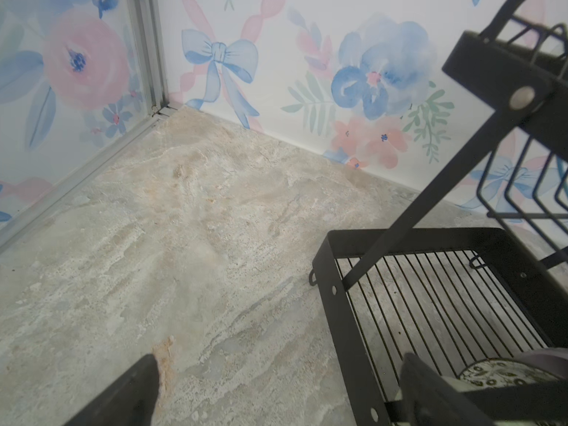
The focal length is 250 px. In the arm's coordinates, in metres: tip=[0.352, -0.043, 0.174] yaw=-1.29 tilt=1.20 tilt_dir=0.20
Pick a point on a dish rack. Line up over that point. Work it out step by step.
Dish rack: pixel (435, 299)
Spot straight below the gripper: (238, 419)
Offset right in the picture ≈ 0.245 m
Offset up in the picture ≈ 0.121 m
Picture right, in the arm's axes = (cos(yaw), sin(yaw)) = (cos(-1.29), sin(-1.29)) = (0.277, -0.961)
Picture up, in the arm's axes = (-sin(yaw), cos(yaw)) = (0.961, 0.277)
Move = offset right × picture right + offset up × picture up = 0.245 × (0.277, -0.961) + 0.121 × (0.961, 0.277) = (0.184, -0.202) m
Goal = tip + move = (0.352, -0.043) + (0.184, -0.202) = (0.536, -0.245) m
Distance to move = √(0.184² + (-0.202)²) = 0.273 m
Already lined up (within 0.02 m)? 0.273 ≥ 0.02, so no
